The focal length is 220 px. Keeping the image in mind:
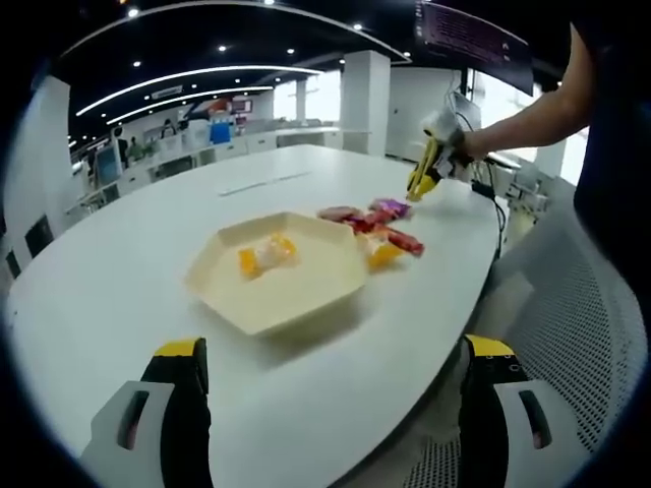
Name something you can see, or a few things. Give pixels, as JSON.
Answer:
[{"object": "tray", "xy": [295, 305]}]

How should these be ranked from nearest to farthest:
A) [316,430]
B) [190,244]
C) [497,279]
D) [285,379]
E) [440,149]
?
[316,430] < [285,379] < [497,279] < [190,244] < [440,149]

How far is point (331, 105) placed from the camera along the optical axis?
4514 mm

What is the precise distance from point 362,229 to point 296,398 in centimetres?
27.2

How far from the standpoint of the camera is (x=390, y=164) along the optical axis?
2.787 feet

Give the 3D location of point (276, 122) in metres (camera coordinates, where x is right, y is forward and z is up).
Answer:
(-1.170, 3.808, 2.600)

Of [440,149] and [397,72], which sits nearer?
[440,149]

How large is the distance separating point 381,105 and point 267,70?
3.414 meters

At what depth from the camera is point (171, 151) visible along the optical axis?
165.7 cm

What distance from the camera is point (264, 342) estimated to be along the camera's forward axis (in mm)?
179

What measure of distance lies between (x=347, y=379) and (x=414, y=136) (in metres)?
5.145

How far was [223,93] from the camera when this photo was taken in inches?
173.11

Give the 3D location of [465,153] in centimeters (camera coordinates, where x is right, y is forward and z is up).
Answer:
(27.9, 35.5, 19.9)

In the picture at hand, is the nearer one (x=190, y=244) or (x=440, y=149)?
(x=190, y=244)

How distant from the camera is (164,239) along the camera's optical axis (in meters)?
0.324

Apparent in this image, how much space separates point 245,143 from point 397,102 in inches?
151.96

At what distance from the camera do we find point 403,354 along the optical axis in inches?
6.71

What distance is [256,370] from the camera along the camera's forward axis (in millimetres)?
154
